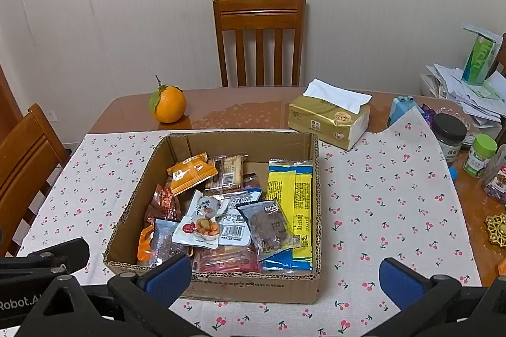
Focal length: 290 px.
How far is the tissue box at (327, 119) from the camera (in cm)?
53.5
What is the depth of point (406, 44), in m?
1.135
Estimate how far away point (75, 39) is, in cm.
107.3
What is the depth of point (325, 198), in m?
0.445
